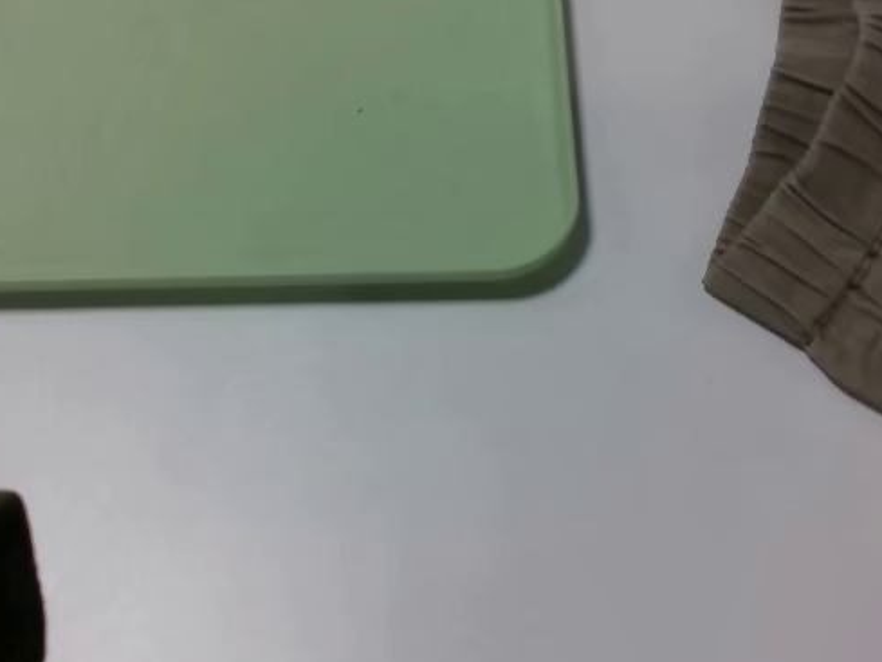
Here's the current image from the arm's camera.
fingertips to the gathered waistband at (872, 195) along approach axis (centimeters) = 28.0
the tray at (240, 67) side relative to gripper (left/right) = left
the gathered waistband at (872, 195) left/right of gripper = right
